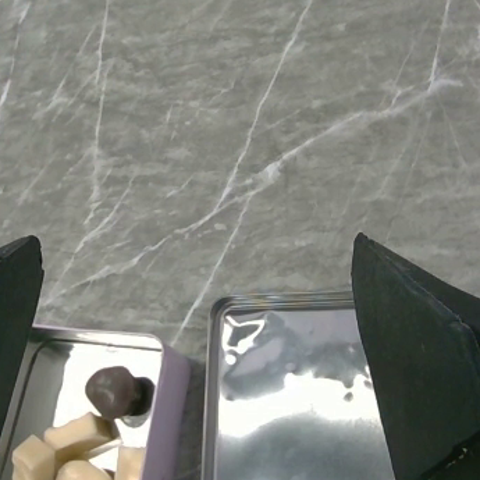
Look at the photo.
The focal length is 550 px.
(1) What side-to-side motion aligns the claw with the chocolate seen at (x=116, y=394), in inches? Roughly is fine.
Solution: 2 left
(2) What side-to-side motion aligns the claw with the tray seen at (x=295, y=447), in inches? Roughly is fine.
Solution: 2 right
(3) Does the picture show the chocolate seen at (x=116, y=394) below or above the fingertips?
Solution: below
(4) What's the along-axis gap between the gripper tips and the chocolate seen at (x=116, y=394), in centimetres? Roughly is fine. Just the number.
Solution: 3
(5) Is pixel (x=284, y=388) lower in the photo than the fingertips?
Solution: yes
